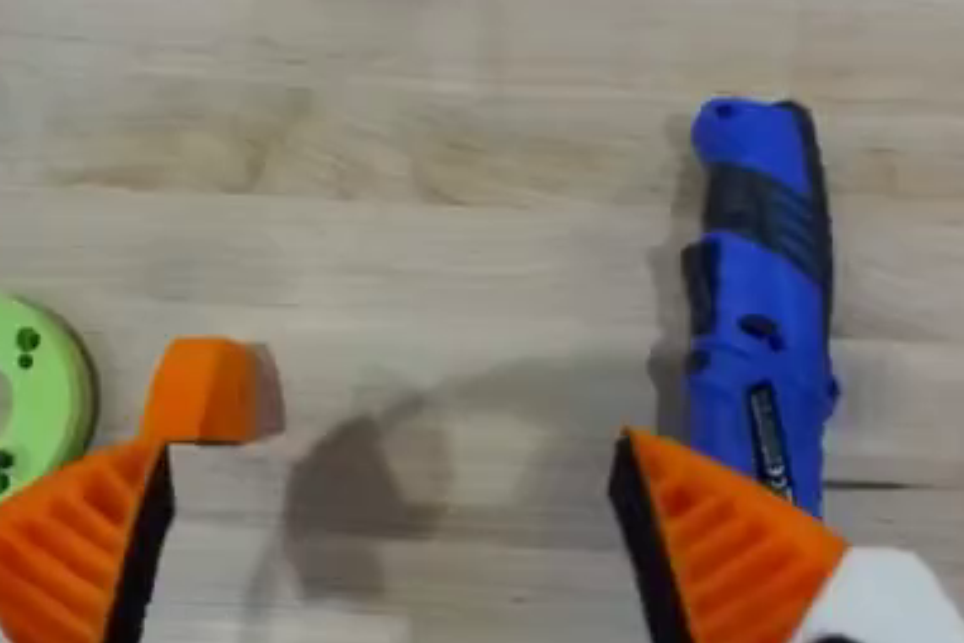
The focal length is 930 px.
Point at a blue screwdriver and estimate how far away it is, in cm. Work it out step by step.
Pixel: (760, 284)
Opposite edges: (690, 304), (831, 309)
Size in the image = √((831 - 690)² + (309 - 304)²) = 141 px
Physical size ≈ 4.9 cm
Distance from the camera = focal length · physical size / size in the image = 930 · 4.9 / 141 = 32.3 cm
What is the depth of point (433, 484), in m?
0.376
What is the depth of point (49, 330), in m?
0.366
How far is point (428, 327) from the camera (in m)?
0.379
